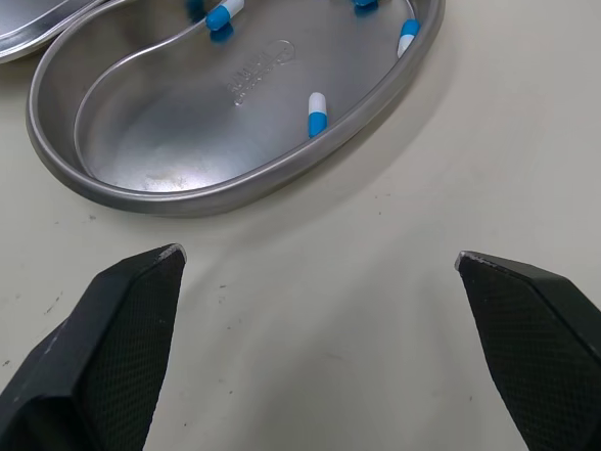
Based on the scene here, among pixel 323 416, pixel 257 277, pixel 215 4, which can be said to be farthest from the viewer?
pixel 215 4

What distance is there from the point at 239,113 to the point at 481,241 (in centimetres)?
10.6

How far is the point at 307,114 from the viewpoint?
0.537 feet

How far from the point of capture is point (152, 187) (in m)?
0.153

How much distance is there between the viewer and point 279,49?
180 millimetres

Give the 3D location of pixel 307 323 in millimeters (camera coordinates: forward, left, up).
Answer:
(128, -2, -32)

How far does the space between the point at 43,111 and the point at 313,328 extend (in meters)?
0.125

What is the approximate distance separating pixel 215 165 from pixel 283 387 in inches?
3.38

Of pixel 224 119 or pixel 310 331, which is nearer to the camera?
pixel 310 331

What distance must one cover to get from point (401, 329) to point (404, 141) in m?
0.074

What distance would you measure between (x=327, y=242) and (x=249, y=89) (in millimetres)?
78

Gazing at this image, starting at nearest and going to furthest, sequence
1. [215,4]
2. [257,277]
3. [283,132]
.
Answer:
[257,277] → [283,132] → [215,4]

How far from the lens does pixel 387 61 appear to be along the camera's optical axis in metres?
0.172

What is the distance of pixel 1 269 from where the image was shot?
0.142 metres

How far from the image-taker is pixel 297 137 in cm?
15.9

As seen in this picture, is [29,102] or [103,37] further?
[103,37]

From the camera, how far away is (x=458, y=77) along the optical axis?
171 millimetres

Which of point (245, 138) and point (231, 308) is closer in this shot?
point (231, 308)

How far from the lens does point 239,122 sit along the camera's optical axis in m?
0.164

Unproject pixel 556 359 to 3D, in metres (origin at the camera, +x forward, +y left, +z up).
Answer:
(0.066, -0.043, -0.022)

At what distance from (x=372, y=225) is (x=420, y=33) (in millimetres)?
74

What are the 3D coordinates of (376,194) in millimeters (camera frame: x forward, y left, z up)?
(148, -28, 11)

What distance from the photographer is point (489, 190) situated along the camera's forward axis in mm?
148
